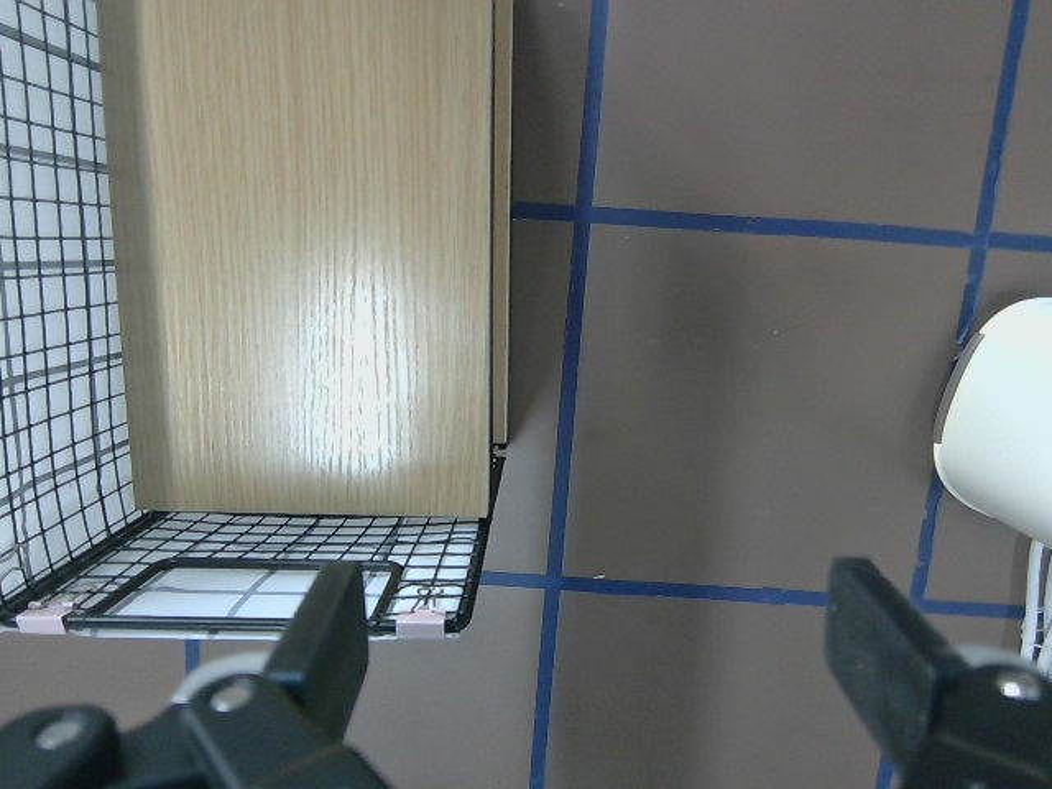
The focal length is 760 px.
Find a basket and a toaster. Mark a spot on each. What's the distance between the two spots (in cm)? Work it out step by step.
Basket: pixel (431, 548), depth ~ 41.0 cm
Toaster: pixel (1000, 433), depth ~ 43.3 cm
Gap in the image plane ~ 32.7 cm
Depth gap = 43.3 - 41.0 = 2.3 cm
Distance = sqrt(gap in the image plane**2 + depth gap**2) = sqrt(32.7**2 + 2.3**2) = 32.8 cm
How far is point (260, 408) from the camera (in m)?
0.420
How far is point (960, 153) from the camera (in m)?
0.460
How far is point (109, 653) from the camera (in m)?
0.497
